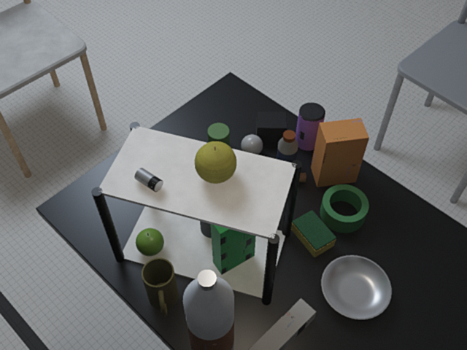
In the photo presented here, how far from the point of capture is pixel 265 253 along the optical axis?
122.3cm

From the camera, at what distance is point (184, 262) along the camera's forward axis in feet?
3.966

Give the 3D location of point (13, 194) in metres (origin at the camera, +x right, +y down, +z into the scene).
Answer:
(-0.889, 0.078, 2.159)

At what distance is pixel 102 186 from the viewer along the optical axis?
1.018m

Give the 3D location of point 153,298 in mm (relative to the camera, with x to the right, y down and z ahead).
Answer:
(-165, 256, 1106)

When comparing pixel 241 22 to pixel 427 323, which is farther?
pixel 241 22

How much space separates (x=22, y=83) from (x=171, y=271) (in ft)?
3.700

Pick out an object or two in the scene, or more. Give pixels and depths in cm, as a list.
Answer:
- box (338,152): 124.3 cm
- sponge (313,233): 122.0 cm

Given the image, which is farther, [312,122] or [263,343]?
[312,122]

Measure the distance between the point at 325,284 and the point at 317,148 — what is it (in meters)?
0.328

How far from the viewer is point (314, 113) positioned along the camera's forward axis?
1.332 m

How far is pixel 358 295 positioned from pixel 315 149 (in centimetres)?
36.4

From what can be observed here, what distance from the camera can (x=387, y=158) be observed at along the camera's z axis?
7.457ft

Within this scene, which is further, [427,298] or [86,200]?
[86,200]

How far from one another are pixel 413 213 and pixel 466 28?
1.121m

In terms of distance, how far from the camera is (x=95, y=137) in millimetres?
2343

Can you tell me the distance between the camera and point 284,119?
1.407 metres

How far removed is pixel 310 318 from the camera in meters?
1.101
